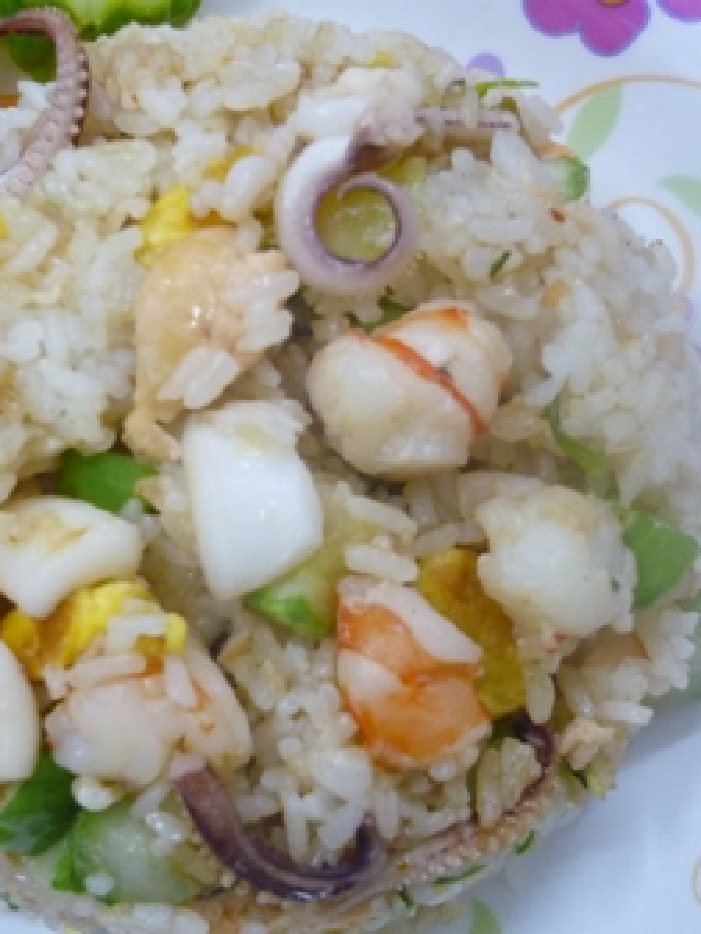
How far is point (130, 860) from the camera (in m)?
0.256
